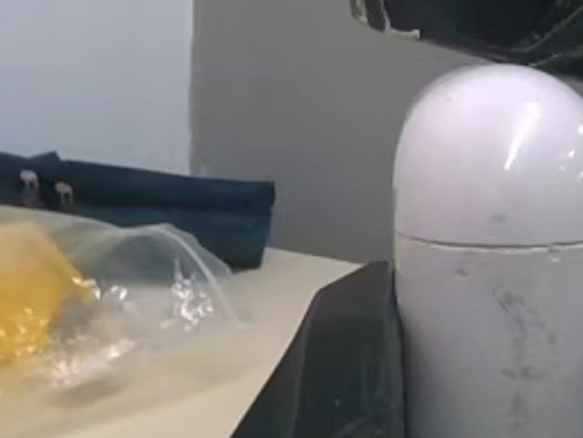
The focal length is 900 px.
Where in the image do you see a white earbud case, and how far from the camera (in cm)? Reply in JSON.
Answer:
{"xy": [507, 200], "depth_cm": 7.3}

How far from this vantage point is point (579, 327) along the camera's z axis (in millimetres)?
73

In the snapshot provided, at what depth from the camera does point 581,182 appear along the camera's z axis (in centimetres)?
7.4

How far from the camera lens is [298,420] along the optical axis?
2.69 inches

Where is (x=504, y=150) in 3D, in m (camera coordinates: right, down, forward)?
(0.018, -0.006, 0.074)

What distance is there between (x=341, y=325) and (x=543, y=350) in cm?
1.8

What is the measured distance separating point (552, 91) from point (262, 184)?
2.164 feet

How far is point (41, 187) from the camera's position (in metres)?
0.606

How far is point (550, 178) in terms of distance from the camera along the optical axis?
73mm

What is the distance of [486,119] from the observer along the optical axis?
76mm

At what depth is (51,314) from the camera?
50.7 centimetres

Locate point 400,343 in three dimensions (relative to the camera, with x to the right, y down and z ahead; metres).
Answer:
(0.010, 0.011, 0.079)

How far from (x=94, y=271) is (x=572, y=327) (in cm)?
47.3

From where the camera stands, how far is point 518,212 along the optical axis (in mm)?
72
